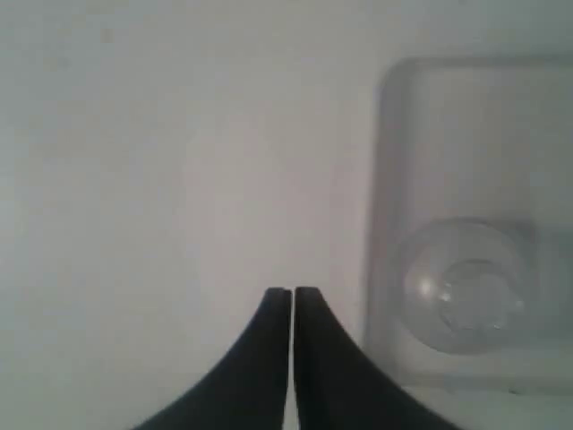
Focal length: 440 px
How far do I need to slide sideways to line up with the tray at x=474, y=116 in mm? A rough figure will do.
right: 132
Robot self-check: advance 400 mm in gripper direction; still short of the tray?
nope
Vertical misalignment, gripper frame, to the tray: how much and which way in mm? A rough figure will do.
up: 14
